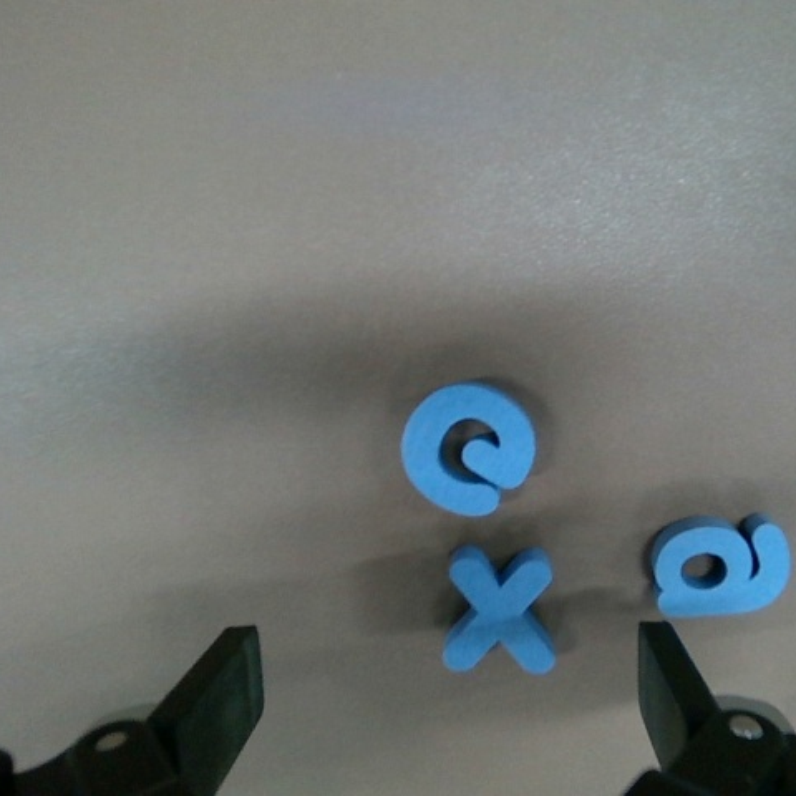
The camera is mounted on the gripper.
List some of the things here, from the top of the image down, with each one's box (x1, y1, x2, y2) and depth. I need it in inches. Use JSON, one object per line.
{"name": "blue letter", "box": [401, 383, 536, 516], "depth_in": 6.1}
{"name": "blue letter", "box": [652, 514, 791, 617], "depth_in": 6.2}
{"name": "blue letter", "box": [443, 546, 556, 673], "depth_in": 6.4}

